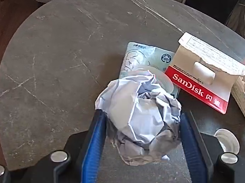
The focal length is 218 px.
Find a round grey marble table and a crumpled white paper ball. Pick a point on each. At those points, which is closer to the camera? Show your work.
Round grey marble table: at (74, 46), depth: about 22.3 cm
Crumpled white paper ball: at (141, 113), depth: about 11.1 cm
Depths: 11.1 < 22.3
Answer: crumpled white paper ball
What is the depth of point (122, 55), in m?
0.24
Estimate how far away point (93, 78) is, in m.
0.20
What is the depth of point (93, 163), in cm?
8.3
